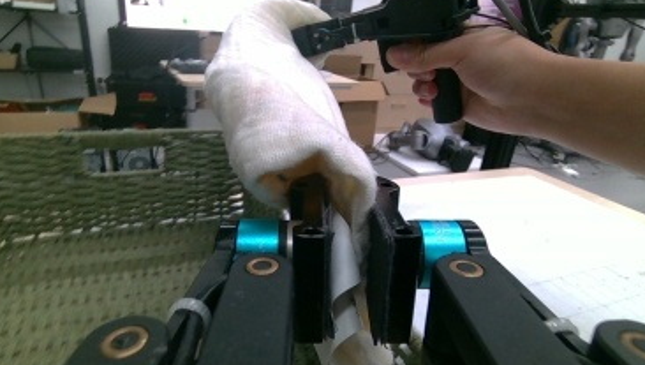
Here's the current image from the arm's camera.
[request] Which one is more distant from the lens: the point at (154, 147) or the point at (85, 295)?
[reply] The point at (154, 147)
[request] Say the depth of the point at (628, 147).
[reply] 251 mm
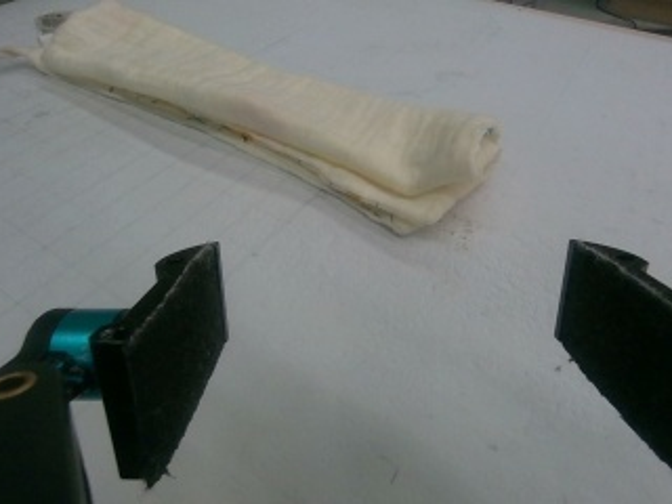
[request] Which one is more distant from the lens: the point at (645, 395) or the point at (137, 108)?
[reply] The point at (137, 108)
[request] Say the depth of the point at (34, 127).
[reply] 268 mm
